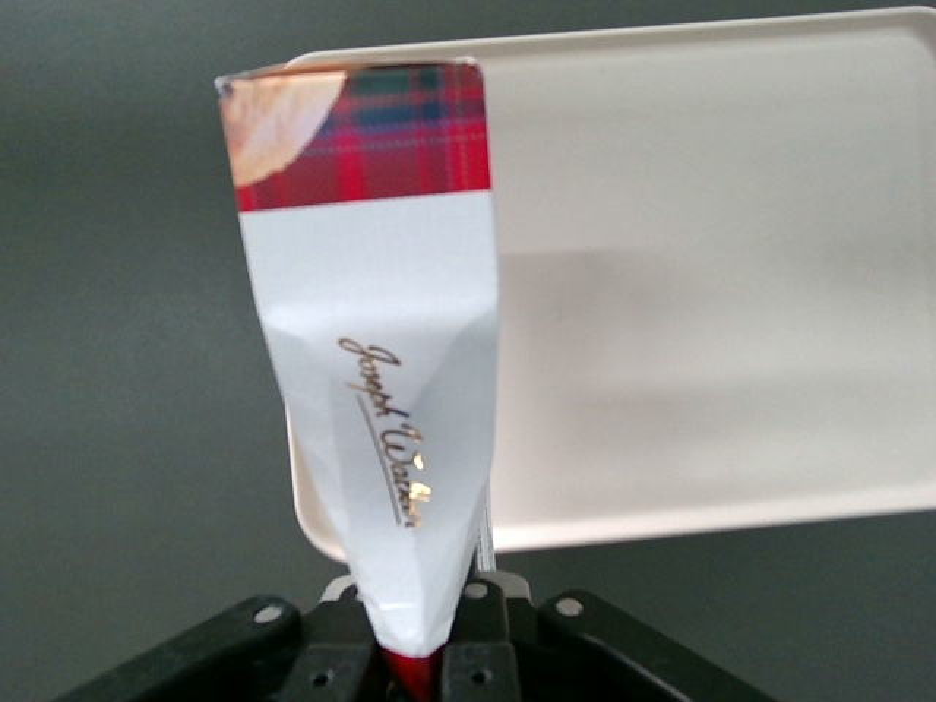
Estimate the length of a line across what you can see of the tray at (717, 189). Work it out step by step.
True size: about 28.2 cm
Opposite edges: (618, 31), (656, 536)
Size in the image = sqrt((656 - 618)^2 + (536 - 31)^2) = 506 px
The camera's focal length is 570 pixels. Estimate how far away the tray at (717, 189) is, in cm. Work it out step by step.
Distance = focal length * true size / size in the image = 570 * 28.2 / 506 = 31.8 cm
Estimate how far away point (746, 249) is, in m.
0.315
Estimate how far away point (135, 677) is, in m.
0.091
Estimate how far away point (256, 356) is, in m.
0.312
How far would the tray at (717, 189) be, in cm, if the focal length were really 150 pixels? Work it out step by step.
Distance = focal length * true size / size in the image = 150 * 28.2 / 506 = 8.4 cm
